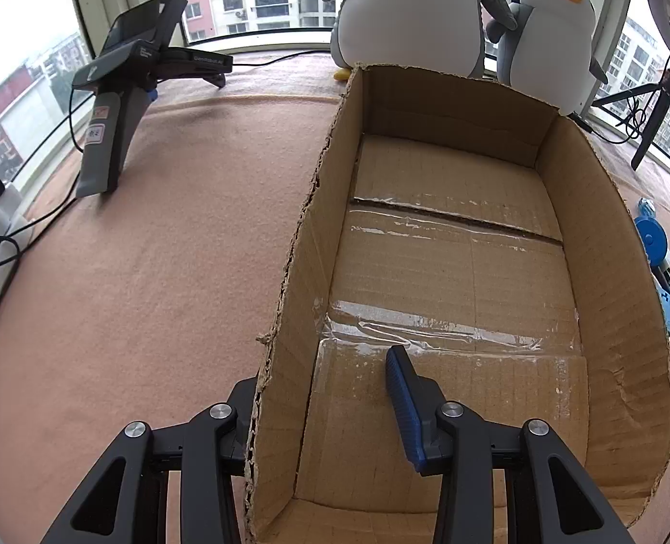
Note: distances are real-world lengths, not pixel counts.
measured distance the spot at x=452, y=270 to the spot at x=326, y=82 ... 259 millimetres
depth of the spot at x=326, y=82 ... 283 millimetres
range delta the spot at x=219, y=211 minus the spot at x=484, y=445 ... 121 millimetres
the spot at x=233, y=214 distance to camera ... 179 millimetres
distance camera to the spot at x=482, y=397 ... 117 millimetres
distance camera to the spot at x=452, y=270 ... 153 millimetres
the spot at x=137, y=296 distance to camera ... 150 millimetres
